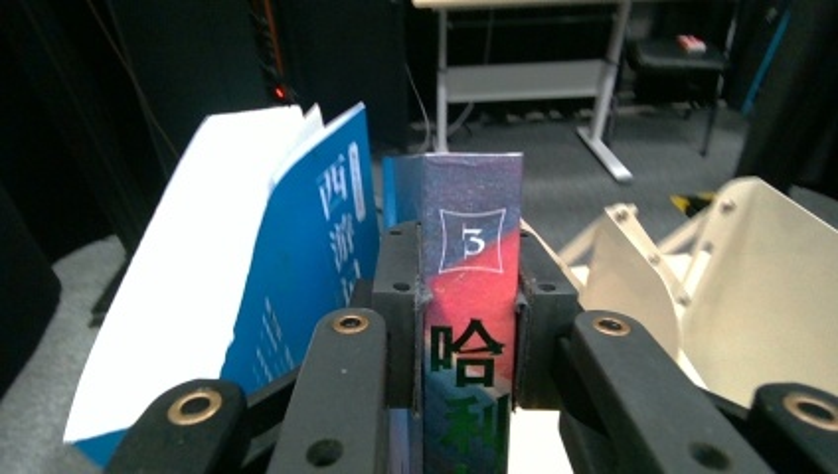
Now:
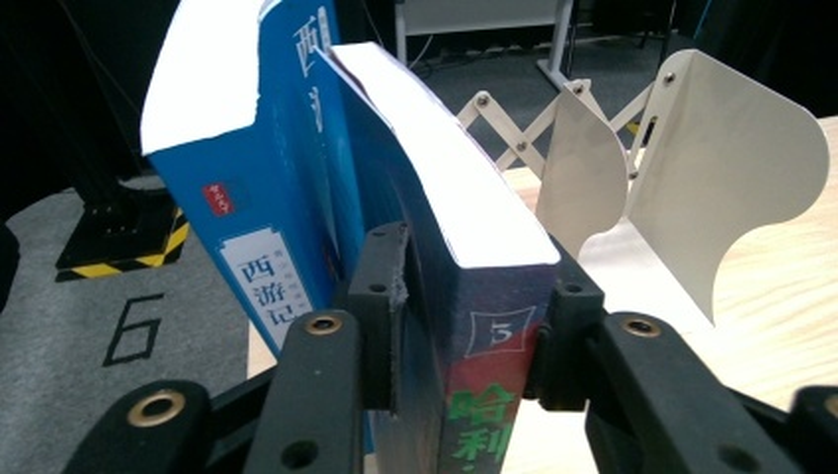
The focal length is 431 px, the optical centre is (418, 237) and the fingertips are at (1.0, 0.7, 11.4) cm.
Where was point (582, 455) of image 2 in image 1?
out of view
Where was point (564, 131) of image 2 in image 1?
[605, 251]
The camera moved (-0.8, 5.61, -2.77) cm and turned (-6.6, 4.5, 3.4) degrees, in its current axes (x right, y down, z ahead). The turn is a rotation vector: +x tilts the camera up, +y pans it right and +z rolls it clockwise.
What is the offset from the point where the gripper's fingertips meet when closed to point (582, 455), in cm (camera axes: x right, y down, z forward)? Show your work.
Same point in image 1: out of view, so can't triangulate
Estimated depth ≈ 27.9 cm
Right of the camera ≈ 10.7 cm
Down from the camera ≈ 14.3 cm
From the fingertips = (right, down, depth) - fingertips = (10.7, 14.3, 27.9) - (1.0, 0.7, 11.4) = (9.7, 13.6, 16.5) cm
Between the fingers? no
